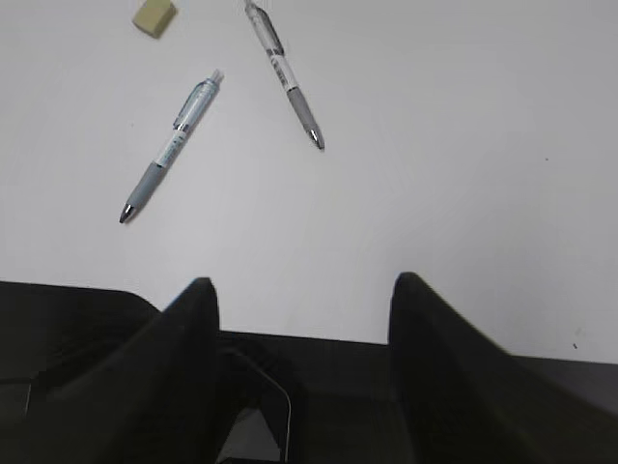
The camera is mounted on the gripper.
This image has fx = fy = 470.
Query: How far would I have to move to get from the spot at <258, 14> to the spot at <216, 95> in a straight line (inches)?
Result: 3.0 inches
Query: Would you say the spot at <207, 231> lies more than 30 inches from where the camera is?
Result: no
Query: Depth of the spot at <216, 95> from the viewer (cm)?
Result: 39.6 centimeters
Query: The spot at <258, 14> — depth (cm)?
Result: 39.7 centimeters
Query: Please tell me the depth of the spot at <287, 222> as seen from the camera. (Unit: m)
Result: 0.380 meters
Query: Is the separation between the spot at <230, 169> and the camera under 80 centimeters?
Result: yes
